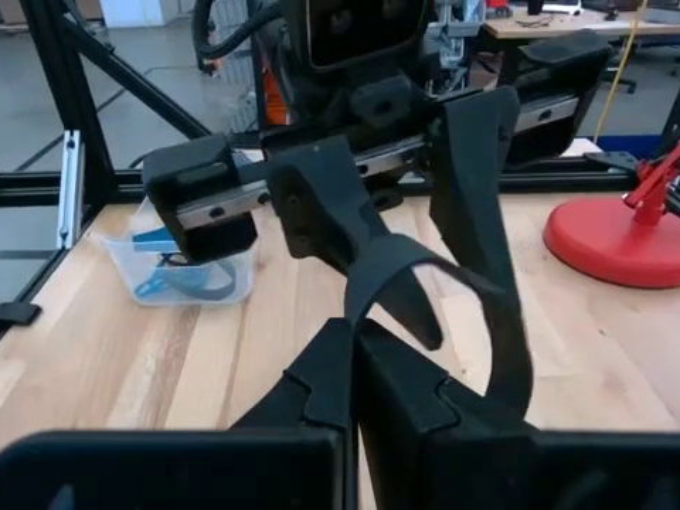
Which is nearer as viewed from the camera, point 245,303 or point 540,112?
point 540,112

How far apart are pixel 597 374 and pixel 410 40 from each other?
1.061ft

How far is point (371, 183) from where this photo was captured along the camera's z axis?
0.661ft

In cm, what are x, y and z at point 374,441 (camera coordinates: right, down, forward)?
(0.6, 3.4, 8.4)

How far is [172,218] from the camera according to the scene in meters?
0.172

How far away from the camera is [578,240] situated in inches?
19.33

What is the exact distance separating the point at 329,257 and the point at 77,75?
505mm

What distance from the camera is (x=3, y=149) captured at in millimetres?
2764

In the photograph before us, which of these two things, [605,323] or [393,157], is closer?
[393,157]

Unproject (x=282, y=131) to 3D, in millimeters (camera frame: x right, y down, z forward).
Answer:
(-22, -46, 171)

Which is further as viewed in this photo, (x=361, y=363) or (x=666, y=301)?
(x=666, y=301)

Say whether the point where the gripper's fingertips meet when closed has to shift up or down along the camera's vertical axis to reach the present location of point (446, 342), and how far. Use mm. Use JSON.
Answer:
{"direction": "down", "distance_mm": 57}

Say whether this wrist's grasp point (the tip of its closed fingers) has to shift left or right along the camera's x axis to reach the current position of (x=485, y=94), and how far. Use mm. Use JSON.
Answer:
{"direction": "right", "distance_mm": 49}

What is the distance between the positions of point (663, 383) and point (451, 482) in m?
0.407

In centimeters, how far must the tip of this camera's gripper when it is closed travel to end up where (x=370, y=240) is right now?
5.1

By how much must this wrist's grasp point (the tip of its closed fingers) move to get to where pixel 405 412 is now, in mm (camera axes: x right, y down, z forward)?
(7, 3, -44)

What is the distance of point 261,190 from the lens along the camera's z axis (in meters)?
0.180

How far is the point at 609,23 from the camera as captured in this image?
2.006 metres

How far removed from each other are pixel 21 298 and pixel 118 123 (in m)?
2.990

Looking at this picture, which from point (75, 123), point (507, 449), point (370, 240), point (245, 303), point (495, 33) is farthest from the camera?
point (495, 33)

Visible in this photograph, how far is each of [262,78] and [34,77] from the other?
10.151 ft

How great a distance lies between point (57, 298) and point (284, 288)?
0.237m

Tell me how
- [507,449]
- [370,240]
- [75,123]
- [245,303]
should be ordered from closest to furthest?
1. [507,449]
2. [370,240]
3. [245,303]
4. [75,123]

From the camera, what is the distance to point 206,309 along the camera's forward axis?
44.2 centimetres

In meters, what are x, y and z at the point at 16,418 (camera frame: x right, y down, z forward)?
(-0.253, 0.128, 0.336)

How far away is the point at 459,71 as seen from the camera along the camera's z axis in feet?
6.791

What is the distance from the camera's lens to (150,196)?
0.161m
